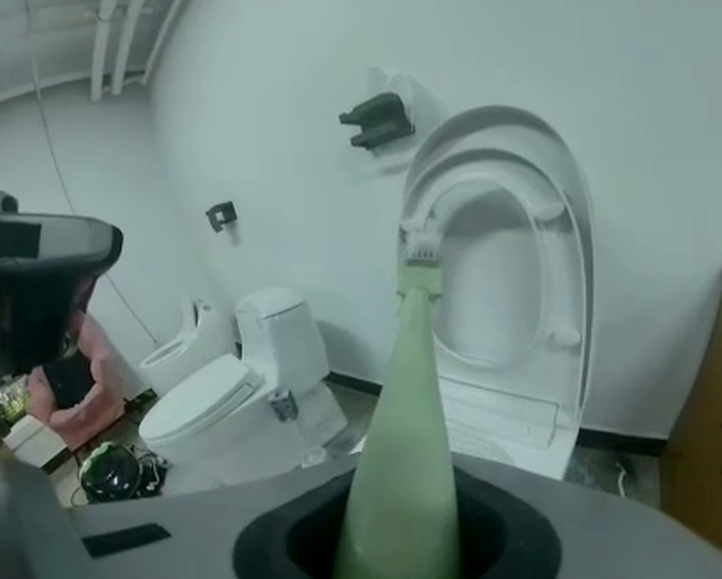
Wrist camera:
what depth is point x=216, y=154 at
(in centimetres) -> 132.2 centimetres.
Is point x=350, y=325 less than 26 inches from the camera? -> No.
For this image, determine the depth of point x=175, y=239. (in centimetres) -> 202.7 centimetres.
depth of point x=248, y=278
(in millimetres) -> 1572 millimetres.
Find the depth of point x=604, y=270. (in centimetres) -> 45.0 centimetres.
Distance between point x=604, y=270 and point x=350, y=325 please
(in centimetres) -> 92.9 centimetres.
